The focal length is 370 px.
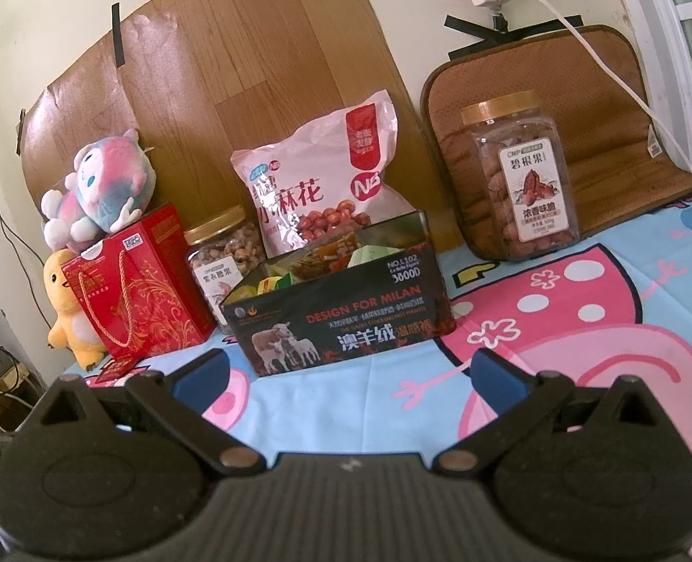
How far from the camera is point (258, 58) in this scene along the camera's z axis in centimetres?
44.6

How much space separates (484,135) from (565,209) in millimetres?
114

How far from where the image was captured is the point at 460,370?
26.0 centimetres

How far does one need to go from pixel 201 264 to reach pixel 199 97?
0.258 metres

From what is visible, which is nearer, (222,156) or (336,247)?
(336,247)

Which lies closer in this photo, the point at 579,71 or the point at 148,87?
the point at 579,71

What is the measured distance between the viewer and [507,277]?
1.149ft

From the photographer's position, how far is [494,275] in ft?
1.197

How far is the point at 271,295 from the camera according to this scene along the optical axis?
0.318 meters

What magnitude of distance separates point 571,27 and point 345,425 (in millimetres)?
458

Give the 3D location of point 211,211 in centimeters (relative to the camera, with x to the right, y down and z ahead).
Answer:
(-21.6, -11.1, 55.9)

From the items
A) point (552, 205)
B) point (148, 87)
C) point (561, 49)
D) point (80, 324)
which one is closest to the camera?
point (552, 205)

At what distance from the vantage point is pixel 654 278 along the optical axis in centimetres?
23.6

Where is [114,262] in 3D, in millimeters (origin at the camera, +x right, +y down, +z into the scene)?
(-332, -24, 457)

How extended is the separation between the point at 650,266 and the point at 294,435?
34.0 centimetres

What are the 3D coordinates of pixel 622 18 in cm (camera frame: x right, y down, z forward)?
(43.6, -40.6, 34.1)

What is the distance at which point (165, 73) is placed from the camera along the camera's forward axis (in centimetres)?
46.3

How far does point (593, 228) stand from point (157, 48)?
0.663 metres

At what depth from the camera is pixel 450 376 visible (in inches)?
10.21

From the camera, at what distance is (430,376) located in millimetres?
269

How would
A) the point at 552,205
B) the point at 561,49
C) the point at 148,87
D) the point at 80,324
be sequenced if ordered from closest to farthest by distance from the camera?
the point at 552,205 < the point at 561,49 < the point at 148,87 < the point at 80,324

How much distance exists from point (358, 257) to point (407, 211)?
136 mm
